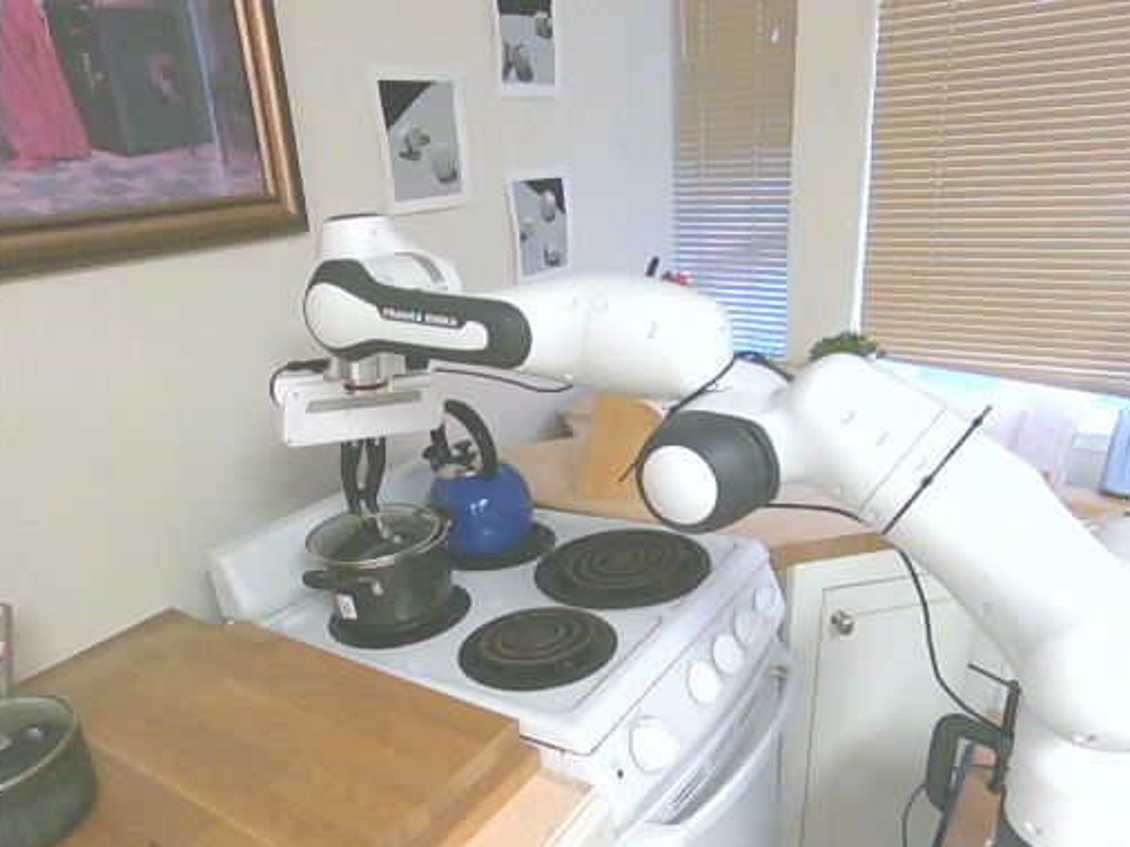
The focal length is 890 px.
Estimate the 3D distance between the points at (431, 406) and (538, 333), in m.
0.324
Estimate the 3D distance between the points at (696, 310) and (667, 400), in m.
0.088
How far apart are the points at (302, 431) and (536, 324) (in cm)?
36.5
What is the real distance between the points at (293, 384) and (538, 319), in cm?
34.7
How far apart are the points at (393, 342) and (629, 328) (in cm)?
23.1
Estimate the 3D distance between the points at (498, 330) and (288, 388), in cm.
32.2
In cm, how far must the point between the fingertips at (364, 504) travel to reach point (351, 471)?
5.7
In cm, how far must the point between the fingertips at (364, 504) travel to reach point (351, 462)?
6.7
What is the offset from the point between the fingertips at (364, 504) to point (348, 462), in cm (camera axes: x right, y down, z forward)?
-1.0, -5.0, -4.6
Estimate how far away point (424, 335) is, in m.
0.819
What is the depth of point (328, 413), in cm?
102.6
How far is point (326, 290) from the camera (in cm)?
84.7
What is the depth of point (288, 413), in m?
1.003
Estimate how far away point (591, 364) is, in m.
0.785
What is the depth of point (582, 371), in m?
0.796
